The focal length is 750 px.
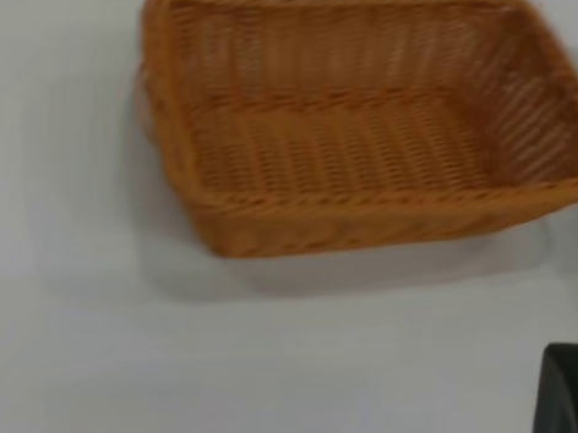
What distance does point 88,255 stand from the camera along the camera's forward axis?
491 millimetres

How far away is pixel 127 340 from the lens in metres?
0.456

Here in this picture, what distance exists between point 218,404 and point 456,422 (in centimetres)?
14.1

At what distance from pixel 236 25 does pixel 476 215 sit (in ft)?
0.761

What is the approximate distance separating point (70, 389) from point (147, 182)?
0.521 feet

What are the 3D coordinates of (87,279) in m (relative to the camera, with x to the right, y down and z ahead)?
(-0.127, 0.040, 0.479)

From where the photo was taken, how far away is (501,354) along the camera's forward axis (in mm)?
469

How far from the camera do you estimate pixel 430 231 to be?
19.72 inches

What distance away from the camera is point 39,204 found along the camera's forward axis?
1.680 feet

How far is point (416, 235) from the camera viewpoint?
0.509 meters

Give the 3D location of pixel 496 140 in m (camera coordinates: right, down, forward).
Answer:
(0.170, -0.063, 0.611)

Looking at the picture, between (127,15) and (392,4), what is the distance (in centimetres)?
21.8

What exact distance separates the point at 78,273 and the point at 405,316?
20.9cm

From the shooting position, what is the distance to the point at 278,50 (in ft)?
1.931

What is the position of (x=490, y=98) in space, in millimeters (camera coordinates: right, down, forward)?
(168, -99, 625)

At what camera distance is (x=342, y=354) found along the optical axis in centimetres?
45.8

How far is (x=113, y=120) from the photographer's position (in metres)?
0.566

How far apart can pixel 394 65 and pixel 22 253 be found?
32.7cm
